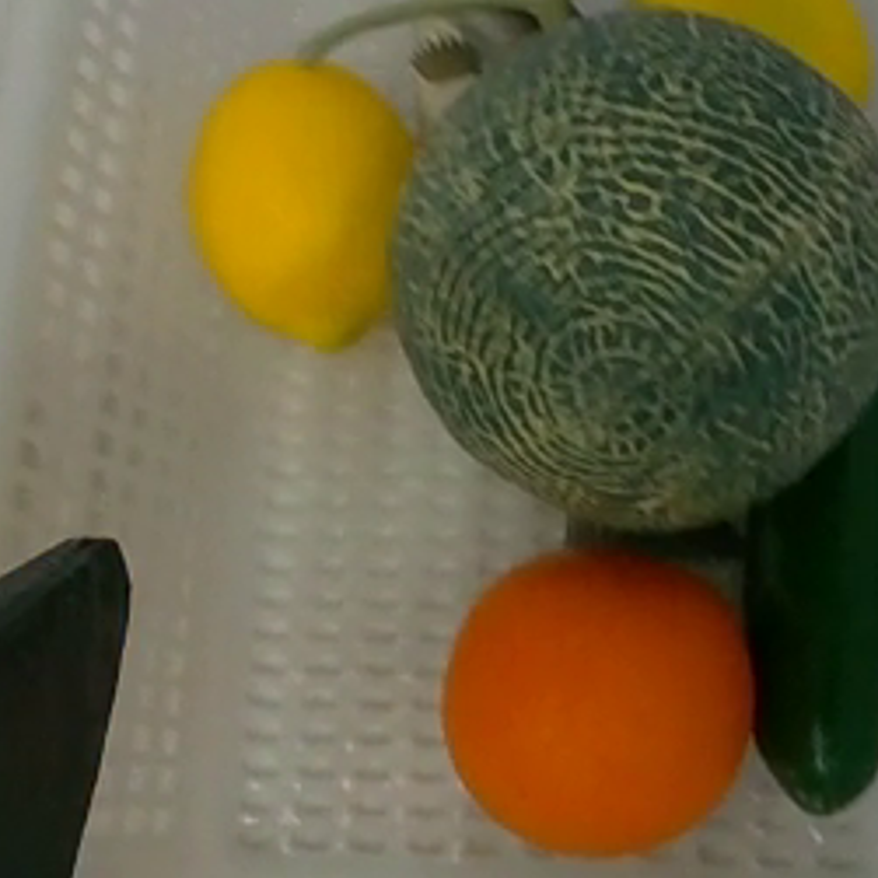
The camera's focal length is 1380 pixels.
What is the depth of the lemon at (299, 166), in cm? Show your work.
Real size ≈ 7.3 cm
Edge pixels: (273, 329), (317, 63)
Size in pixels = sqrt((317 - 273)^2 + (329 - 63)^2) = 270 px
Depth = focal length * real size / size in pixels = 1380 * 7.3 / 270 = 37.3 cm
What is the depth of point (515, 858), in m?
0.367
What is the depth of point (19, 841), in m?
0.118
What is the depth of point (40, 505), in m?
0.333
